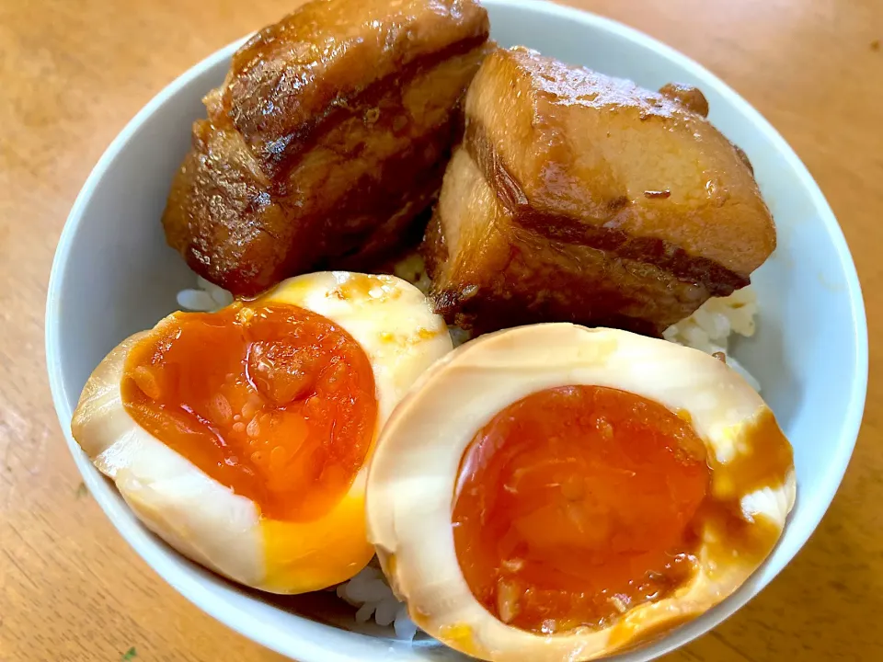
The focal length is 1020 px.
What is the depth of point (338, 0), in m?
0.148
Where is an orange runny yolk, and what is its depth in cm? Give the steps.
Location: (258, 403)
Endpoints: (132, 349), (368, 449)
Size in pixels = sqrt((368 - 132)**2 + (449 - 349)**2) = 256 px
True size ~ 3.5 cm
Depth = focal length * true size / size in pixels = 1020 * 3.5 / 256 = 13.9 cm
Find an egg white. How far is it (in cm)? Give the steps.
Location: (234, 514)
Endpoints: (154, 530), (432, 313)
Size in pixels = sqrt((432 - 154)**2 + (530 - 313)**2) = 353 px
True size ~ 4.6 cm
Depth = focal length * true size / size in pixels = 1020 * 4.6 / 353 = 13.3 cm
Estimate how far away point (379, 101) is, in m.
0.149
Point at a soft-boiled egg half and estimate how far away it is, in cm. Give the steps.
Location: (262, 424)
Endpoints: (132, 509), (430, 308)
Size in pixels = sqrt((430 - 132)**2 + (509 - 308)**2) = 359 px
True size ~ 4.8 cm
Depth = focal length * true size / size in pixels = 1020 * 4.8 / 359 = 13.6 cm
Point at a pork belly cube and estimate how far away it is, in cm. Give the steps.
Location: (590, 202)
Endpoints: (441, 194), (770, 216)
Size in pixels = sqrt((770 - 441)**2 + (216 - 194)**2) = 330 px
True size ~ 4.6 cm
Depth = focal length * true size / size in pixels = 1020 * 4.6 / 330 = 14.2 cm
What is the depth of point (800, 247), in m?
0.164
